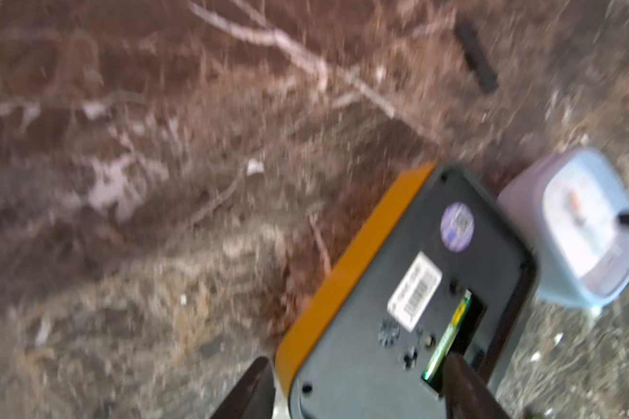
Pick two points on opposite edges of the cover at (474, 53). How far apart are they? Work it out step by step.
True span ≈ 6.1 cm
Edge pixels: (457, 15), (492, 92)
Span in the image = √((492 − 457)² + (92 − 15)²) = 85 px
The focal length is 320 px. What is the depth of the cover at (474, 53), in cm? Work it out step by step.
Distance from the camera = focal length × true span / span in the image = 320 × 6.1 / 85 = 23.0 cm
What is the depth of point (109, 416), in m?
0.141
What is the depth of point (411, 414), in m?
0.158
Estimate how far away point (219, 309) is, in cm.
16.2
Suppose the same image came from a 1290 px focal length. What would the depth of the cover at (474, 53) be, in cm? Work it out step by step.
Distance from the camera = focal length × true span / span in the image = 1290 × 6.1 / 85 = 92.6 cm
